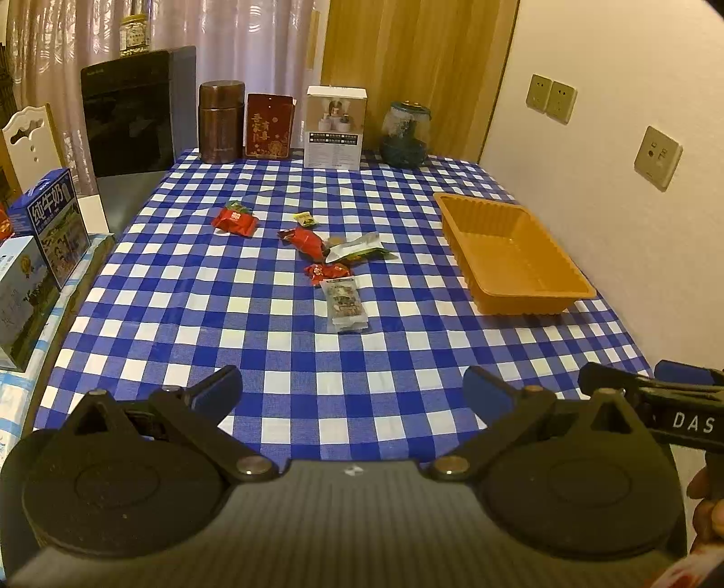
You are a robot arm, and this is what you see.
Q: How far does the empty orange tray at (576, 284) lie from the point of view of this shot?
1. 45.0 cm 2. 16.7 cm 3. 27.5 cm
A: 1.
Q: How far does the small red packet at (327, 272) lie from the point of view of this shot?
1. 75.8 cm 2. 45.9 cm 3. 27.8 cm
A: 2.
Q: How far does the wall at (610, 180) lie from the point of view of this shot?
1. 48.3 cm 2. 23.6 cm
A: 1.
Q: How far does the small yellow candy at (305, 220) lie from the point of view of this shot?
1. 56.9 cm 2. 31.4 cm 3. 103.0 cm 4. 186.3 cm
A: 1.
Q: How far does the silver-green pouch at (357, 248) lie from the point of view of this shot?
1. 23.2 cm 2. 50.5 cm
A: 2.
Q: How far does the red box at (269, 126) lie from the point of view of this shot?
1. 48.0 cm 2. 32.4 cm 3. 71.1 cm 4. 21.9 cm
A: 3.
